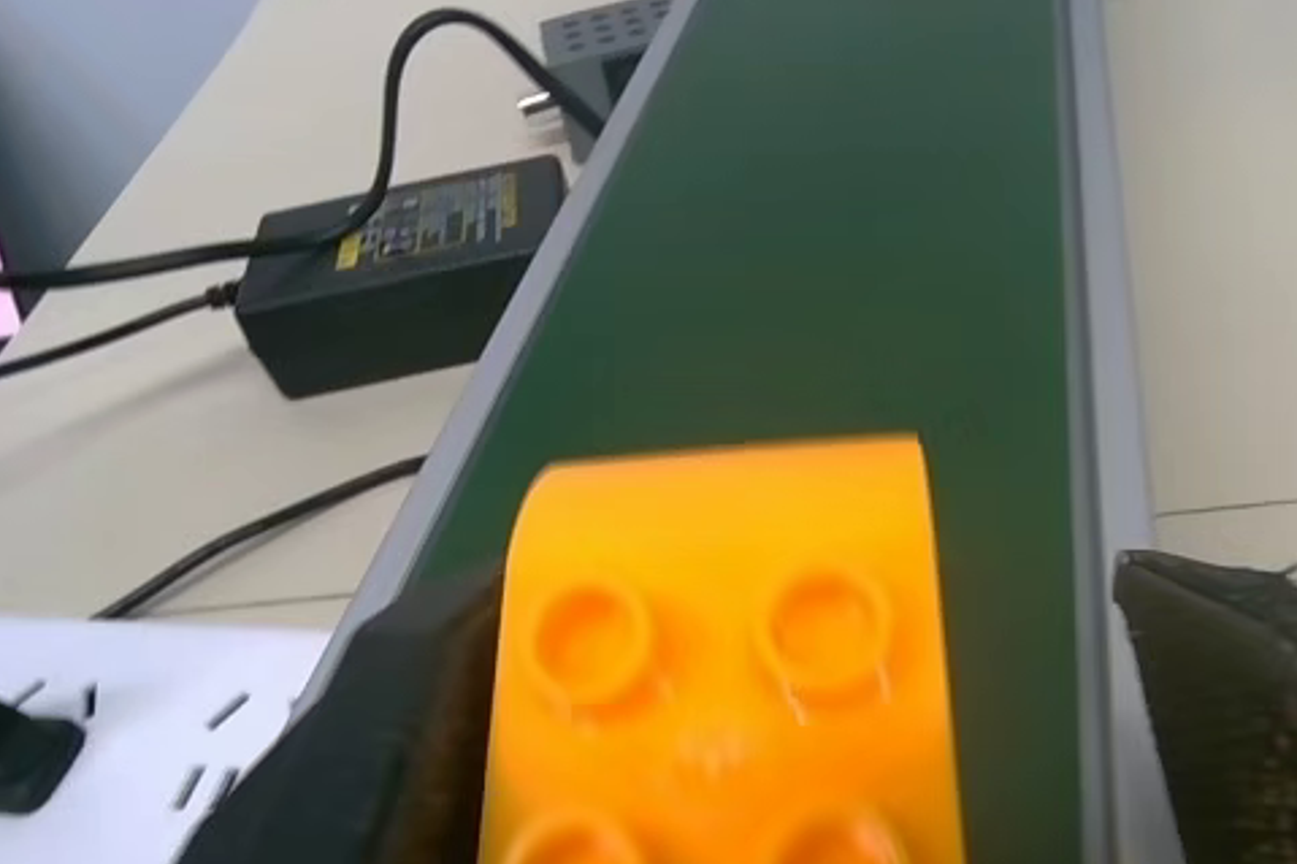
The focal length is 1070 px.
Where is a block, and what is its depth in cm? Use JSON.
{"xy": [724, 813], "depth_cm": 7.3}
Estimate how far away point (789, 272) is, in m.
0.175
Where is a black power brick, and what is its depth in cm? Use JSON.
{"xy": [399, 299], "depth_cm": 28.4}
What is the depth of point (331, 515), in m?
0.265
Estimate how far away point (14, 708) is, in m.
0.187
